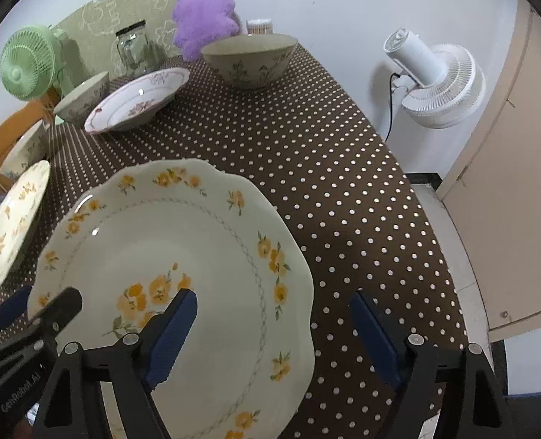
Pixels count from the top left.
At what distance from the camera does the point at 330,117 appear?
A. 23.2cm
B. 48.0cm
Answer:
A
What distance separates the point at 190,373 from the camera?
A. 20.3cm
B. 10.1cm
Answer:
B
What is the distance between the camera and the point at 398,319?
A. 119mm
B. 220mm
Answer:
A
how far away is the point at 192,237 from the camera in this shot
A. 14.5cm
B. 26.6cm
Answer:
A
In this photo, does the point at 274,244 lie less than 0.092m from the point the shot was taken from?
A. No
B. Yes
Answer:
A
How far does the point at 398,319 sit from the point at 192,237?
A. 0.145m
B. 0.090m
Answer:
A
